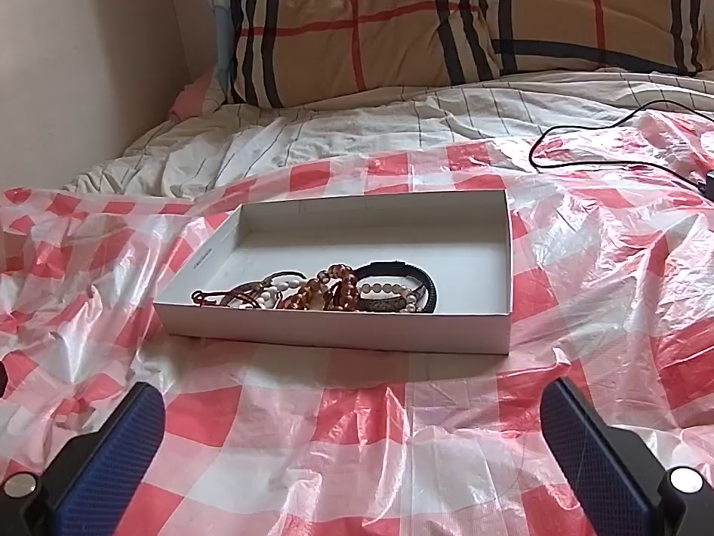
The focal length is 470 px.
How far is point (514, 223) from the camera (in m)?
0.43
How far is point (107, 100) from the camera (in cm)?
100.9
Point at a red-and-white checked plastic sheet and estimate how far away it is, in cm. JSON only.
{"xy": [426, 506], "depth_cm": 19.2}
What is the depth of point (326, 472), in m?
0.23
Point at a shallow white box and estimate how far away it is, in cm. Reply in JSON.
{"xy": [490, 273], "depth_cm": 37.5}
